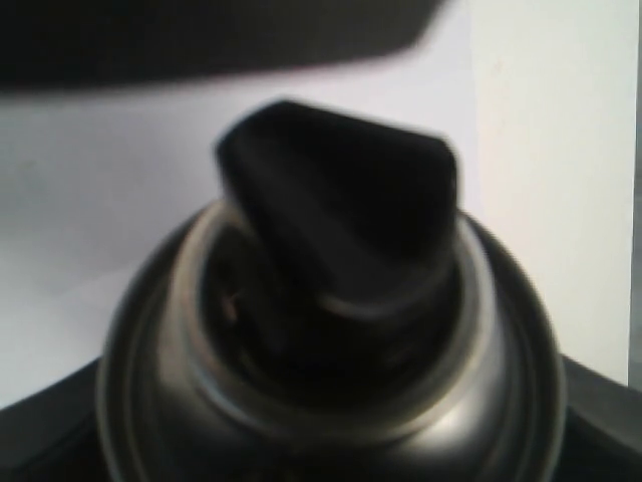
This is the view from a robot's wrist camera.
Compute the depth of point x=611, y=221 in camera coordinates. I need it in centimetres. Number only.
33.5
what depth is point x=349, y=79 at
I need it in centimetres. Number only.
18.7
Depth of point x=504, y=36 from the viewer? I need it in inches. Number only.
9.2
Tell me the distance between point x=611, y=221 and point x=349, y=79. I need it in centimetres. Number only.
24.2
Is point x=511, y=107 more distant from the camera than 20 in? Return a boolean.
false
